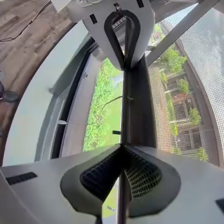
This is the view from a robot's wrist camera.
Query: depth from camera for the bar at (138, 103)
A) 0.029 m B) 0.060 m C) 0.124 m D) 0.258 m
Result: C) 0.124 m
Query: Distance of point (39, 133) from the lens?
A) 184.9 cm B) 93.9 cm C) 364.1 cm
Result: B) 93.9 cm
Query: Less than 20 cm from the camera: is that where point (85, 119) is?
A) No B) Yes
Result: A) No
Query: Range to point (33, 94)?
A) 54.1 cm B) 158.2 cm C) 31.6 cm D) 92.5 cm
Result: D) 92.5 cm
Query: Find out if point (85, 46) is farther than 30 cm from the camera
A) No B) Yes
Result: B) Yes
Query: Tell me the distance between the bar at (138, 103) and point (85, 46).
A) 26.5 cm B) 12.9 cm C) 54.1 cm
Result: C) 54.1 cm
